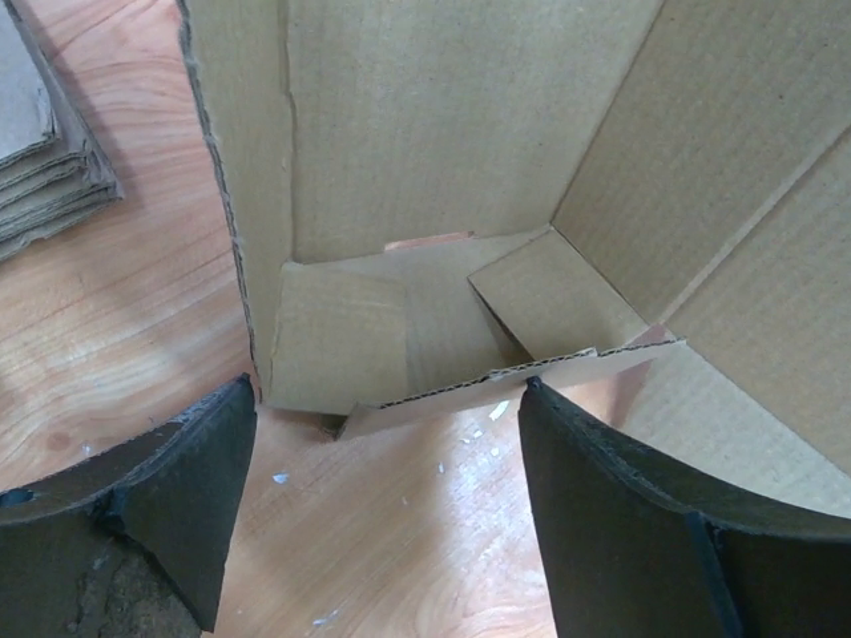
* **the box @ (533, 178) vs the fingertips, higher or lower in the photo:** higher
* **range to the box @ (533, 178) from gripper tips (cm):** 7.1
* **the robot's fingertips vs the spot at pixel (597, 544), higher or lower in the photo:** higher
